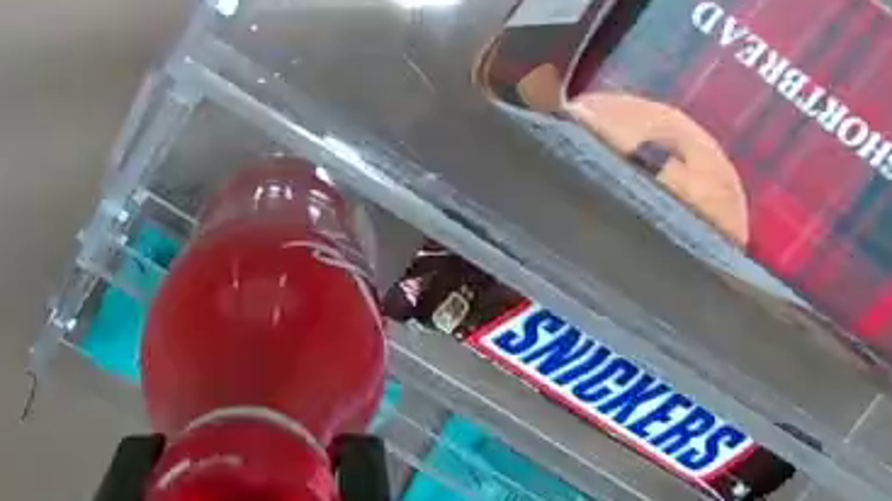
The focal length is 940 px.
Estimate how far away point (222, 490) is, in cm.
11.6
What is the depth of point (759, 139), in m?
0.14
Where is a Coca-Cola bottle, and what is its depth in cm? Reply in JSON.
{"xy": [258, 336], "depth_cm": 16.4}
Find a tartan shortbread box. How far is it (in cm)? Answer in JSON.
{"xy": [817, 130], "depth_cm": 13.5}
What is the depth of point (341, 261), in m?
0.19
